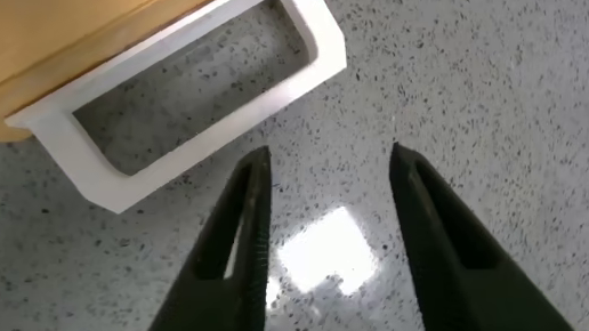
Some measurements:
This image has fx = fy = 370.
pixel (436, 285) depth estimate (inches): 3.3
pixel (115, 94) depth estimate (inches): 8.0
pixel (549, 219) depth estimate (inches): 10.7
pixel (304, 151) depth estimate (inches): 9.0
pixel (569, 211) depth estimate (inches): 10.9
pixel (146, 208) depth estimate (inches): 8.3
